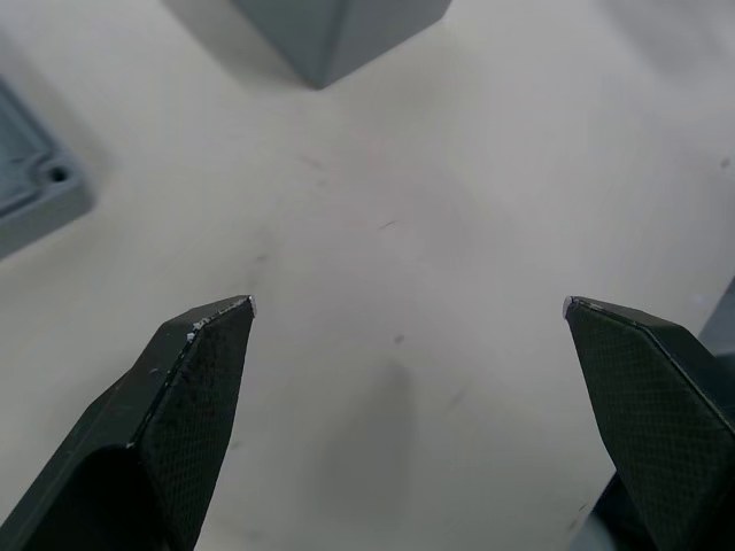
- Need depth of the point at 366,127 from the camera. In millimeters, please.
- That's 159 mm.
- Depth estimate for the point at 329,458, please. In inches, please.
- I'd estimate 4.6 in.
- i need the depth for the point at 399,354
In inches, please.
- It's 5.4 in away.
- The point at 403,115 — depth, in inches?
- 6.5 in or so.
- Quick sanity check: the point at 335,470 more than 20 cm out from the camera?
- Nope.
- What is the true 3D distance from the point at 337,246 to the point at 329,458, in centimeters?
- Roughly 6.2 cm.
